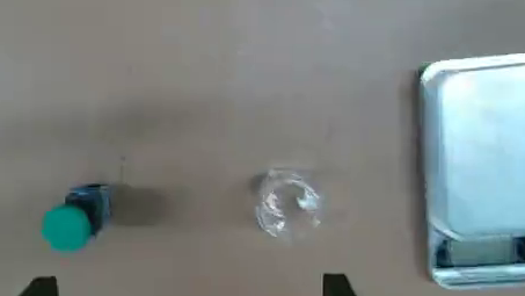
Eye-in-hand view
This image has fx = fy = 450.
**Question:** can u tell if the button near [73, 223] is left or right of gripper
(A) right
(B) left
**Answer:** (B) left

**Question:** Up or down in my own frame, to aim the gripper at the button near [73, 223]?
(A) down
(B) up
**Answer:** (A) down

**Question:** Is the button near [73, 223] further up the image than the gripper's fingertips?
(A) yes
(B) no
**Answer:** (A) yes

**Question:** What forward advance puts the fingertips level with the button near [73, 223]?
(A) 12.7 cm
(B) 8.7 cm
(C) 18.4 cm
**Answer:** (C) 18.4 cm

